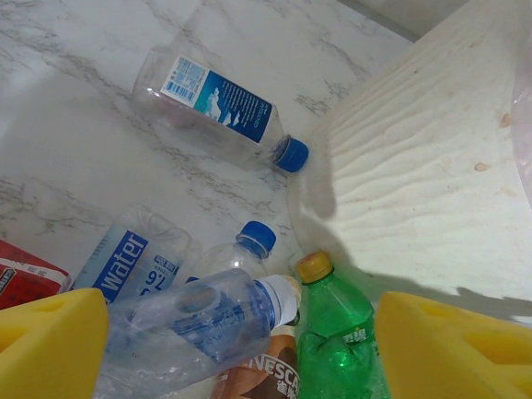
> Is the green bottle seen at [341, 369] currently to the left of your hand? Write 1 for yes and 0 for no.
0
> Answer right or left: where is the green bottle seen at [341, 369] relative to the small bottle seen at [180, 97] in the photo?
right
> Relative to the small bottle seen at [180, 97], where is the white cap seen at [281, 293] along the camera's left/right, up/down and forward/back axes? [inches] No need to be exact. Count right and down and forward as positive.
[+3, +5, -2]
